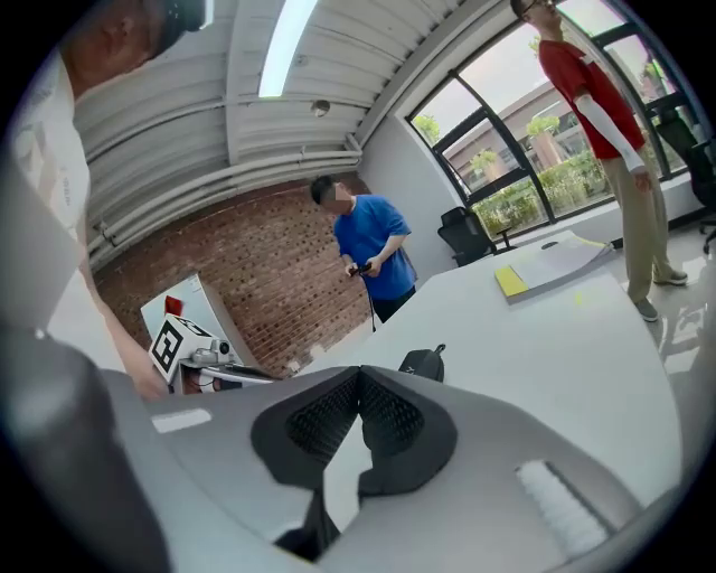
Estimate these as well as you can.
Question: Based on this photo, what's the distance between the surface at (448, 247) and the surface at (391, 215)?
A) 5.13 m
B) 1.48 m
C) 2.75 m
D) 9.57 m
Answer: B) 1.48 m

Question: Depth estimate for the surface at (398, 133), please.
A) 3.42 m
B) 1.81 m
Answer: B) 1.81 m

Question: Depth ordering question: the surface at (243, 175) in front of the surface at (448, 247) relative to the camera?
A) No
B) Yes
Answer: B) Yes

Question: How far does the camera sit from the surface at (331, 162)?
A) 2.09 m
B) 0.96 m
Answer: A) 2.09 m

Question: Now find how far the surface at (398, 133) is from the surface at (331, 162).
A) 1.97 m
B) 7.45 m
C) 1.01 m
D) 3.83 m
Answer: C) 1.01 m

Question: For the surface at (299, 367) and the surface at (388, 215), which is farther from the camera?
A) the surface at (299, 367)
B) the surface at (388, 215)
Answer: A) the surface at (299, 367)

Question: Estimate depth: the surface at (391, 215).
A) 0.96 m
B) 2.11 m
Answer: A) 0.96 m

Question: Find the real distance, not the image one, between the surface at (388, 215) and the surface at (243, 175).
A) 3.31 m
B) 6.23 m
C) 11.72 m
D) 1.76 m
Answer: D) 1.76 m

